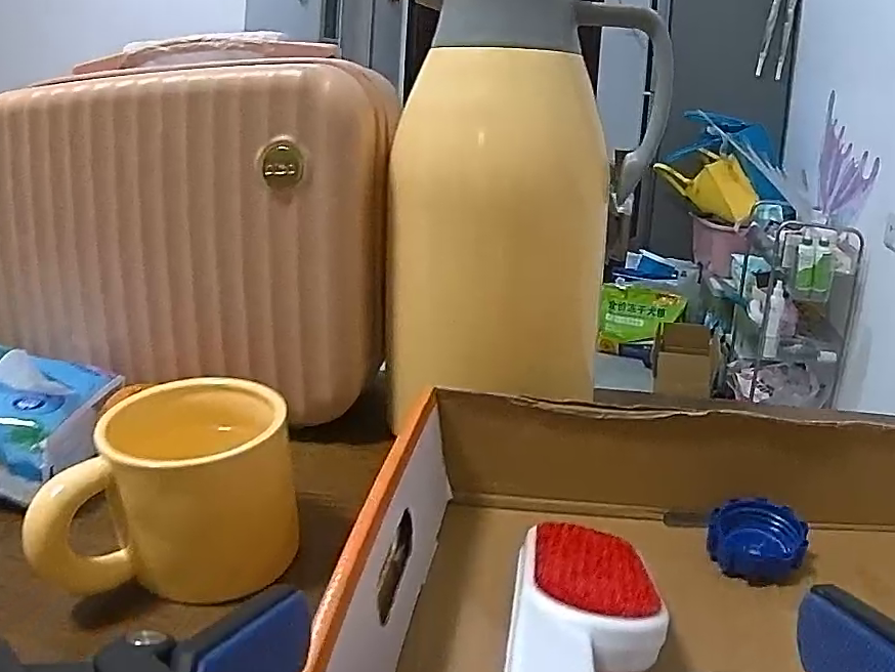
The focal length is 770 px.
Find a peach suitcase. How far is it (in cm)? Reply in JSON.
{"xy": [163, 221], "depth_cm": 41.2}
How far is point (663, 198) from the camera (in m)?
2.910
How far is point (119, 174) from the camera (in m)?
0.398
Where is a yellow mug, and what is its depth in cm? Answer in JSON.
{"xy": [180, 499], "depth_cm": 29.7}
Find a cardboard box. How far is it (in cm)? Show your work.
Pixel: (687, 361)
Opposite edges: (652, 361), (721, 361)
Size in the image = 721 - 652 = 69 px
Actual size: about 19.9 cm
Distance from the camera = focal length * actual size / size in the image = 770 * 19.9 / 69 = 222.1 cm
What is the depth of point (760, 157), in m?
2.303
